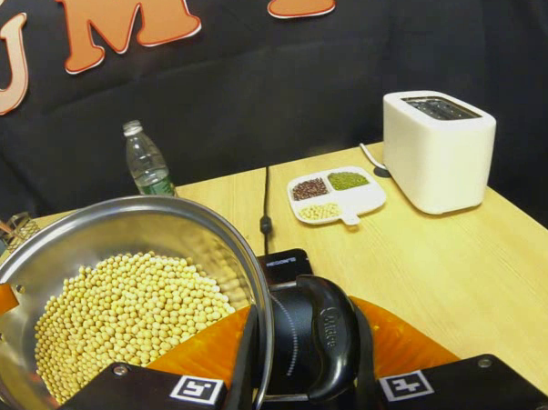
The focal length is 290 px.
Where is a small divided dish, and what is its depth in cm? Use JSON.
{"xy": [313, 193], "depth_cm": 49.2}
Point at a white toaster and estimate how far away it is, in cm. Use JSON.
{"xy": [438, 131], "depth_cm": 31.2}
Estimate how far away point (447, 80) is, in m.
0.68
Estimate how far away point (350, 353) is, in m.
0.09
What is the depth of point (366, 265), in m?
0.34
